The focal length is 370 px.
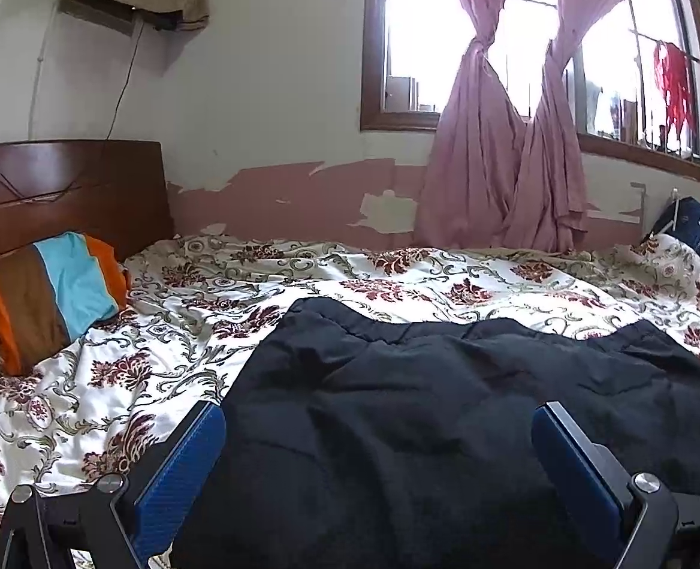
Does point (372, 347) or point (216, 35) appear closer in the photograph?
point (372, 347)

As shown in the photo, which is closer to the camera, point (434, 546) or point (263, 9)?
point (434, 546)

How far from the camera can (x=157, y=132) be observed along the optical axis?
4.528ft

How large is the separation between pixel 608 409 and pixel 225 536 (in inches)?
12.33

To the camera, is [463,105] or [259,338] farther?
[463,105]

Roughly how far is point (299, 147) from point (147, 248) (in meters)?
0.69

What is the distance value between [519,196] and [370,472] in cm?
125.1

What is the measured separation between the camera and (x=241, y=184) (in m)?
1.43

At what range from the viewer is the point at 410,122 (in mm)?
1293

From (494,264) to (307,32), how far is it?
1146 millimetres

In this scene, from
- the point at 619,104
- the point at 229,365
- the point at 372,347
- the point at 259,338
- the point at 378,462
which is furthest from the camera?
the point at 619,104

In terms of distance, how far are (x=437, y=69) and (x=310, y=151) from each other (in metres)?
0.60

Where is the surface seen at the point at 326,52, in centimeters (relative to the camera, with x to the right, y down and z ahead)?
(-10.7, -90.7, 124.3)

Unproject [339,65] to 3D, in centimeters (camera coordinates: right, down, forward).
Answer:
(-5.5, -84.9, 125.5)

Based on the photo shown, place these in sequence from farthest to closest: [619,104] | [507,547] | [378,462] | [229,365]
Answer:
[619,104], [229,365], [378,462], [507,547]

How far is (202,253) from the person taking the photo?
124.8 cm

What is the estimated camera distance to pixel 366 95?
1.28 meters

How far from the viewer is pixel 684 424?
21.0 centimetres

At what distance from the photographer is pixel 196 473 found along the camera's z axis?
0.09m

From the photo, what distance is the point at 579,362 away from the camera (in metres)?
0.30

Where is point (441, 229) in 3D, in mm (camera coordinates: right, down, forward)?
(342, -208, 1348)

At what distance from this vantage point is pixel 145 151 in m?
1.24

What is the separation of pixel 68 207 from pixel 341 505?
1118 mm
